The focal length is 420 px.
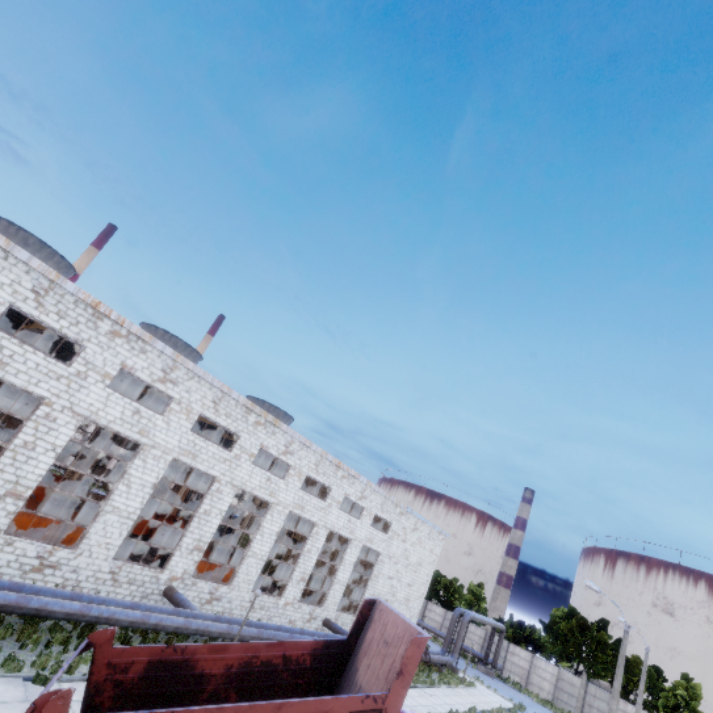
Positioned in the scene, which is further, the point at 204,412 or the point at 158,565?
the point at 158,565

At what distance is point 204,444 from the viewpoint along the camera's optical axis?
73.6ft

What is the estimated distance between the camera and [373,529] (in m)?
33.6

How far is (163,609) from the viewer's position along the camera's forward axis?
17.8 metres

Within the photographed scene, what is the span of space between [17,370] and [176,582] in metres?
12.8

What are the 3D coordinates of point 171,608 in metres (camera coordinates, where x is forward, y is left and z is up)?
(18.12, 8.04, -11.10)

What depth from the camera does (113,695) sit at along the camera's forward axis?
29.5ft

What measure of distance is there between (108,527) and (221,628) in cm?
688

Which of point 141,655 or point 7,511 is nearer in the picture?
point 141,655

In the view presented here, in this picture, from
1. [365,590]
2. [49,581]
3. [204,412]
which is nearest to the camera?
[49,581]

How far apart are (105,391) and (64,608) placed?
8.47 m

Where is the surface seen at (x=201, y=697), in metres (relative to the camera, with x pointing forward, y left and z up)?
(9.42, 3.55, -7.90)

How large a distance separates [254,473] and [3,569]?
11.4 m

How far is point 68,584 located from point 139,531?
1673 centimetres

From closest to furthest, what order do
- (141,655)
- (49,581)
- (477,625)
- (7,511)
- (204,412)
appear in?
(141,655)
(7,511)
(49,581)
(204,412)
(477,625)

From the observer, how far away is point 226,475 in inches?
925

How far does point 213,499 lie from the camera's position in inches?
904

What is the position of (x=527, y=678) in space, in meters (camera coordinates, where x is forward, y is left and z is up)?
(45.61, -19.69, -37.17)

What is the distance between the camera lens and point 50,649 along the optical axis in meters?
12.9

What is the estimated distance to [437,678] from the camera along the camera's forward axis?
31506 mm

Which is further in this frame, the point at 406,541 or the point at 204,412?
the point at 406,541

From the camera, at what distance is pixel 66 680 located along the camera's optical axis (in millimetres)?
12318

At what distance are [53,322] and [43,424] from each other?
163 inches
